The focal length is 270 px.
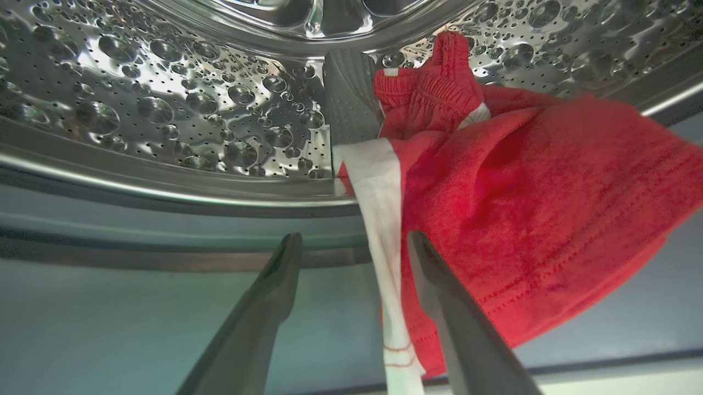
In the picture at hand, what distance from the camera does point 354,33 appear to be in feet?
0.993

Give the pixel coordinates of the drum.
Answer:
(165, 109)

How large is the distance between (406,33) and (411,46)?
1.5cm

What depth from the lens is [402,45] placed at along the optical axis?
0.308m

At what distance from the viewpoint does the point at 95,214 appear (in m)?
0.077

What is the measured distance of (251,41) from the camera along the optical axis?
276 millimetres

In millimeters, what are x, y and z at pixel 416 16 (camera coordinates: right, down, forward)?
(74, -194, 291)

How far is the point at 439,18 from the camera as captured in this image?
282 mm

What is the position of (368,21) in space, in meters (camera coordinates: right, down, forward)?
(0.022, -0.191, 0.296)

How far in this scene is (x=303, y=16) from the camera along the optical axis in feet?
0.920

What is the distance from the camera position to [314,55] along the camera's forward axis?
293 mm

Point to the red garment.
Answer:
(550, 219)

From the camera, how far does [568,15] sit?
0.666 ft

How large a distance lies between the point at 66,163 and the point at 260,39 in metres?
0.253
